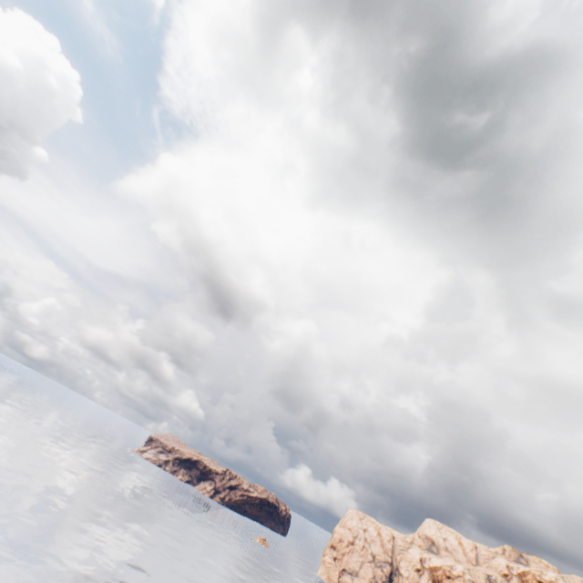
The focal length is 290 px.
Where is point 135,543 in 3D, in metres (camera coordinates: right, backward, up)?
(-32.56, -60.75, -52.49)

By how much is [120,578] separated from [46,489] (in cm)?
3042

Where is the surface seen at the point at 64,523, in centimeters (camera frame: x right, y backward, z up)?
(-4174, -5353, -4257)

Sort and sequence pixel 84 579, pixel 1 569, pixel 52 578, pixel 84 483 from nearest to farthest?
pixel 1 569 < pixel 52 578 < pixel 84 579 < pixel 84 483

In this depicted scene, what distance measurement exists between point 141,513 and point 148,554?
80.7 feet

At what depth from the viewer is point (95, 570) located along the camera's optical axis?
4512 cm

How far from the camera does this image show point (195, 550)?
74.2 meters

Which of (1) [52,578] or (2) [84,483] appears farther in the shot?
(2) [84,483]

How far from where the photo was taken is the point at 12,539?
41.8 meters

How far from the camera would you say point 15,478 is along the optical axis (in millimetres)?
60250

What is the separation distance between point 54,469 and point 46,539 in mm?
38776

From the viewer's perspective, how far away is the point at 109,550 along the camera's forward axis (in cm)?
5284

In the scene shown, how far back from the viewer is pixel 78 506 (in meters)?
63.5

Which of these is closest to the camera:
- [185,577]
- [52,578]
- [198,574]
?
[52,578]

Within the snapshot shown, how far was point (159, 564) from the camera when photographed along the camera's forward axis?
2274 inches

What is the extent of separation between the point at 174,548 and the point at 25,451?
47905 millimetres

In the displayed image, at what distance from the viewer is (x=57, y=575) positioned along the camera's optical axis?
3984 cm

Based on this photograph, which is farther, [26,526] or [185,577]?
[185,577]

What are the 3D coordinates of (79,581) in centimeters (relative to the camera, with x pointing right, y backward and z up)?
(-2974, -4094, -4075)

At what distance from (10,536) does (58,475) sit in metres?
38.1

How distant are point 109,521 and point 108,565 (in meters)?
19.4

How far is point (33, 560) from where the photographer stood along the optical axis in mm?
40000

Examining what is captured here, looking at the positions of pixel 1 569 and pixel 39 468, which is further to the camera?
pixel 39 468
